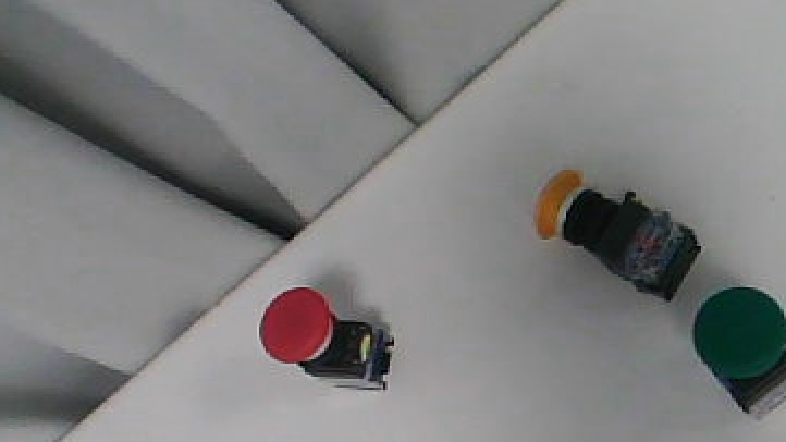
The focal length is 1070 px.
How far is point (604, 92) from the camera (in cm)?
58.7
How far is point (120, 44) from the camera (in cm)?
44.4
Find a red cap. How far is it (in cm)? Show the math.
Location: (297, 323)
Edges: (296, 288), (296, 362)
Size in pixels = 362 - 288 = 74 px
Real size: about 3.7 cm
Depth = focal length * real size / size in pixels = 1070 * 3.7 / 74 = 53.5 cm
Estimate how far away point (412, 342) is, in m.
0.584
